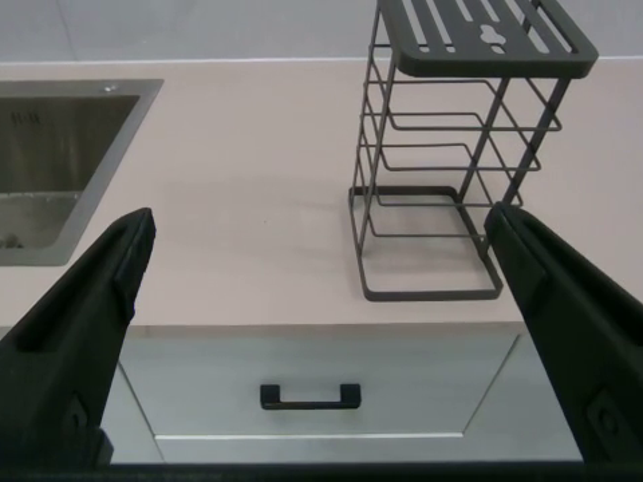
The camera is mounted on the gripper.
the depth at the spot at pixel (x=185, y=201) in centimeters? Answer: 46.8
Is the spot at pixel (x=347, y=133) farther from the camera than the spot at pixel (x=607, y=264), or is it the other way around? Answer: spot at pixel (x=347, y=133)
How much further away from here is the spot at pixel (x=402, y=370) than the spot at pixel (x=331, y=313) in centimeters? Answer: 5.9
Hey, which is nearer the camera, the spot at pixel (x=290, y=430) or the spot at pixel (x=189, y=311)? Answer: spot at pixel (x=189, y=311)
